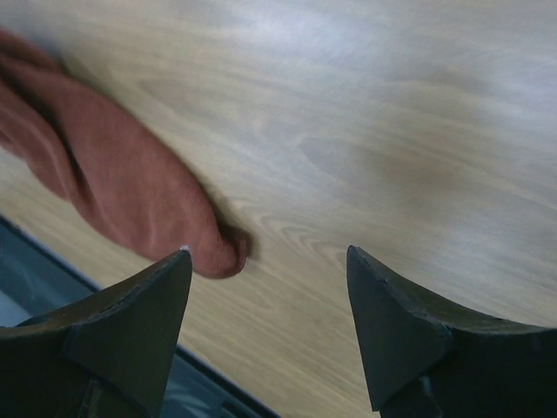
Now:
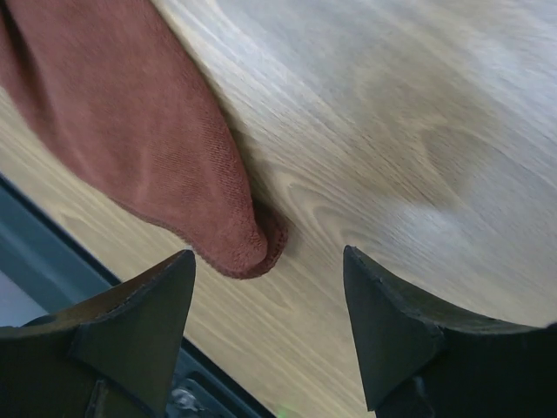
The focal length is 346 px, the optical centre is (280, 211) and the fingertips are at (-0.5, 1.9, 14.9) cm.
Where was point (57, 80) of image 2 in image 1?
[96, 182]
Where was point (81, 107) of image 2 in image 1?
[110, 195]
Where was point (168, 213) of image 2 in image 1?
[169, 248]
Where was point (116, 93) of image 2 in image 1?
[130, 181]
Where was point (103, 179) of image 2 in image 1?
[129, 240]
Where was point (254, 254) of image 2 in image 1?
[223, 256]
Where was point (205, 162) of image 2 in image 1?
[183, 204]
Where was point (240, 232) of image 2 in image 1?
[210, 242]
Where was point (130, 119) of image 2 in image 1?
[138, 194]
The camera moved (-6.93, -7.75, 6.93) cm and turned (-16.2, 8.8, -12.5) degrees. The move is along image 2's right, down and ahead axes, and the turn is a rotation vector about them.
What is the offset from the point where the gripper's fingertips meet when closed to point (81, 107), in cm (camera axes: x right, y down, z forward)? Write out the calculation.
Match in image 1: (110, 195)
Lens distortion: small
With the camera's turn undone = (110, 195) rotated by (16.2, -8.8, 12.5) degrees = (42, 36)
Disparity in y = 36 - 107 = -71 px
Pixels from centre = 36 - 211 = -175 px
Depth = (focal length * move down - pixels from centre * move ahead) / disparity = (346 * (-7.75) - (-175) * 6.93) / (-71) = (-2681.5 - (-1212.75)) / (-71) = -1468.75 / (-71) = 20.7 cm
Right of the camera: about -12.1 cm
Down from the camera: about -6.3 cm
Offset = (right, down, depth) - fingertips = (-12.1, -6.3, 20.7) - (-0.5, 1.9, 14.9) = (-11.6, -8.2, 5.8) cm
Would the fingertips close on that exact spot? no
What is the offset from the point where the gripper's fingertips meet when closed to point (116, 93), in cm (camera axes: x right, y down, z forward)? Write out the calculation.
Match in image 1: (130, 181)
Lens distortion: small
With the camera's turn undone = (130, 181) rotated by (16.2, -8.8, 12.5) degrees = (69, 25)
Disparity in y = 25 - 93 = -68 px
Pixels from centre = 25 - 211 = -186 px
Depth = (focal length * move down - pixels from centre * move ahead) / disparity = (346 * (-7.75) - (-186) * 6.93) / (-68) = (-2681.5 - (-1288.98)) / (-68) = -1392.52 / (-68) = 20.5 cm
Right of the camera: about -9.8 cm
Down from the camera: about -7.1 cm
Offset = (right, down, depth) - fingertips = (-9.8, -7.1, 20.5) - (-0.5, 1.9, 14.9) = (-9.3, -9.0, 5.6) cm
Would the fingertips close on that exact spot? no
